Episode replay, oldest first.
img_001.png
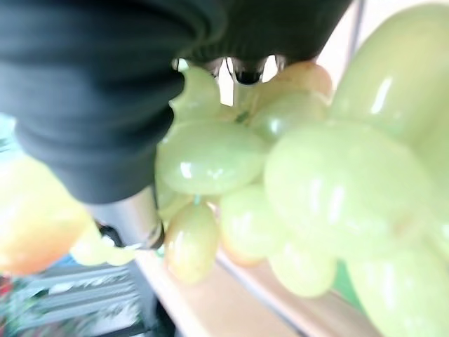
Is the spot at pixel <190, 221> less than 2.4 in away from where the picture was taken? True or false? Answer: false
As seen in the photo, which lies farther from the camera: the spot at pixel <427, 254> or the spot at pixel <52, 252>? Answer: spot at pixel <52, 252>
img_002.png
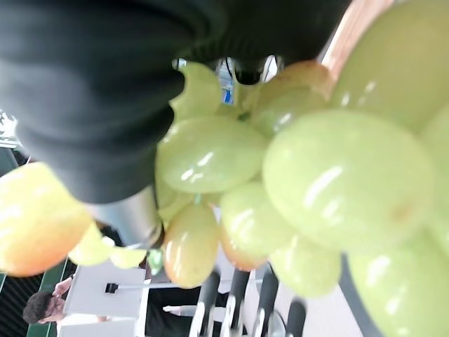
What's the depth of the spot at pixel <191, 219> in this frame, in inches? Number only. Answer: 4
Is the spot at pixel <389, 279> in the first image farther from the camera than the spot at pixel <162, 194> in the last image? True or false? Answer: false
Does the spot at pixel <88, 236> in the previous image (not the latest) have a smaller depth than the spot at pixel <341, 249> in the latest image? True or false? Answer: false
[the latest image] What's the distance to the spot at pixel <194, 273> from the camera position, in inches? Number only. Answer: 4
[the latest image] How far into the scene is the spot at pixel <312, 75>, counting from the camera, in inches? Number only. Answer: 3
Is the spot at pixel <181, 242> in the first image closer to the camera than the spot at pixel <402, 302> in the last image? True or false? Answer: false
